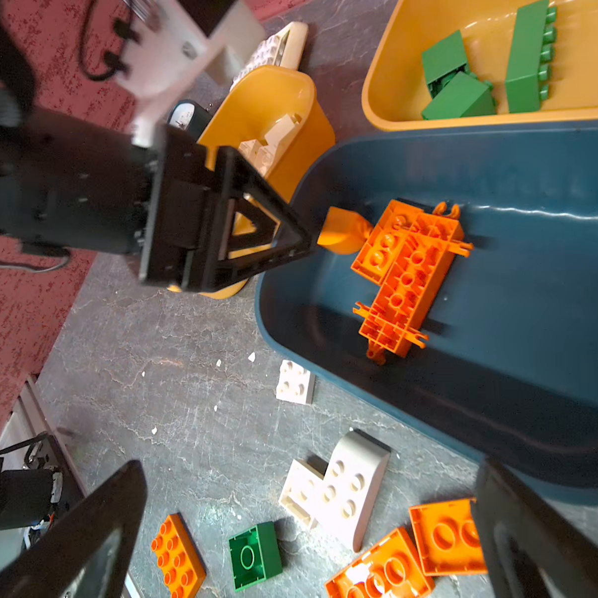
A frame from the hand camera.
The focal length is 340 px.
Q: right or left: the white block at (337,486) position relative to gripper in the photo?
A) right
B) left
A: A
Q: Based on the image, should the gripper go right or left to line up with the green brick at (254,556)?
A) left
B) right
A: A
